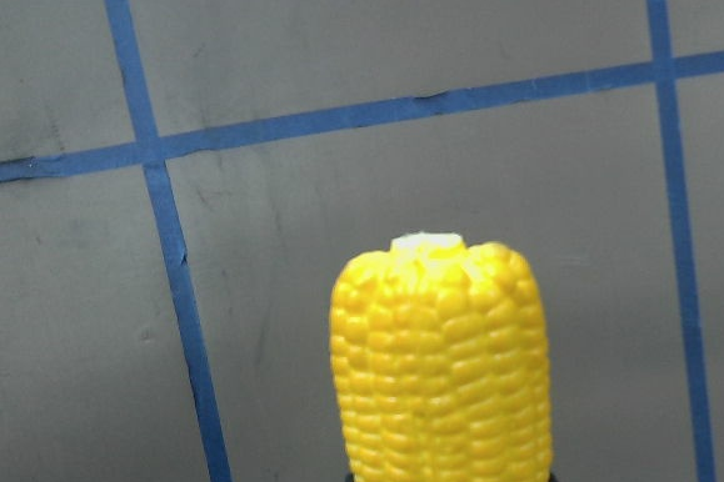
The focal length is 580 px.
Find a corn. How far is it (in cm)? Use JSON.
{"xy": [440, 365], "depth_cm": 11.3}
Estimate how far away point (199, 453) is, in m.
0.274
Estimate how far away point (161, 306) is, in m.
0.266
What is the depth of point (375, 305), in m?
0.116
